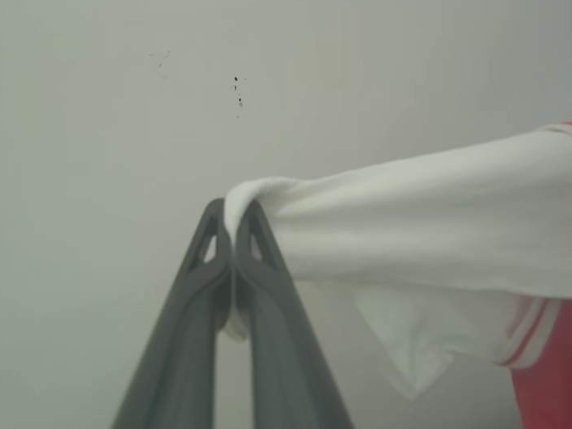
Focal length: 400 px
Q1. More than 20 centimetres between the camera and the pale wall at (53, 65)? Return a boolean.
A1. True

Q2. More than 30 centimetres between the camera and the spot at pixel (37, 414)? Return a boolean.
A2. True

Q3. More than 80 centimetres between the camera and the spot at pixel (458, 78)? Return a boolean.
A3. False

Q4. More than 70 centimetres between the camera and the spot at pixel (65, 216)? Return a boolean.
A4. False

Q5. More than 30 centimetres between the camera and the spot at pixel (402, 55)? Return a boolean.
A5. True

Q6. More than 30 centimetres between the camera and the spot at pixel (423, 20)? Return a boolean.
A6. True

